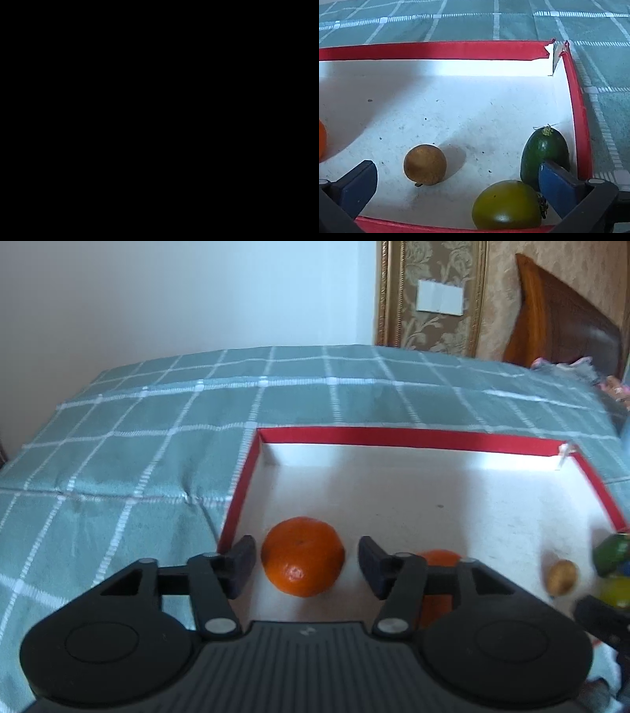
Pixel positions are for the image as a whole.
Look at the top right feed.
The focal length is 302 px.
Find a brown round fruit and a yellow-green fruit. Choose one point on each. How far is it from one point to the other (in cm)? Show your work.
Brown round fruit: pixel (424, 164), depth ≈ 17.9 cm
Yellow-green fruit: pixel (506, 205), depth ≈ 13.8 cm
Gap in the image plane ≈ 4.6 cm
Depth gap = 17.9 - 13.8 = 4.1 cm
Distance = sqrt(gap in the image plane^2 + depth gap^2) = sqrt(4.6^2 + 4.1^2) = 6.2 cm
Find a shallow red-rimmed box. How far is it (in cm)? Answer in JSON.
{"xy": [421, 49], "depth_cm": 29.6}
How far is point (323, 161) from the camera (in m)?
0.213
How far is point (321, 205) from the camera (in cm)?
7.4
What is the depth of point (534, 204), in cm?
13.7
